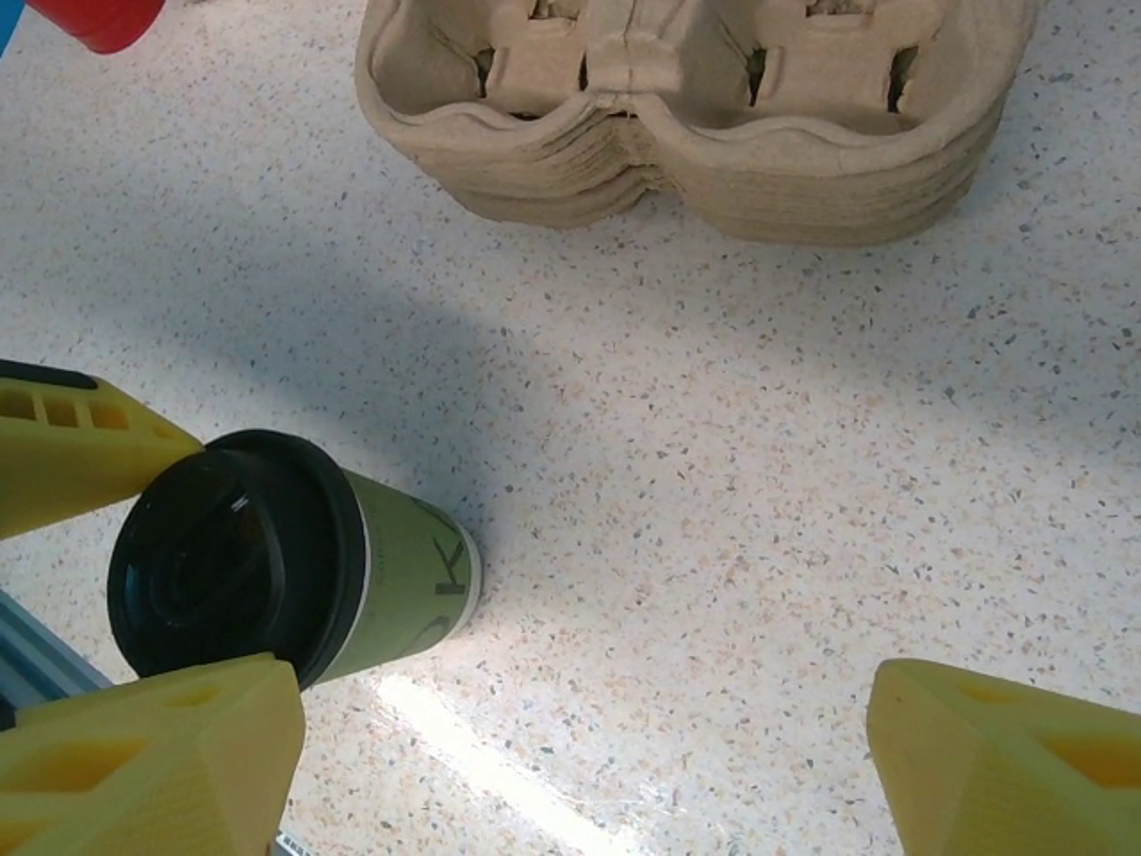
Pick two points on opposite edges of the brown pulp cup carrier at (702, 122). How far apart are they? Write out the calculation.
Actual span ≈ 19.7 cm
Edge pixels: (371, 122), (997, 122)
Span in pixels = 997 - 371 = 626 px
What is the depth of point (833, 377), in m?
0.272
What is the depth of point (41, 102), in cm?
51.0
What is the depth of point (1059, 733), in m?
0.069
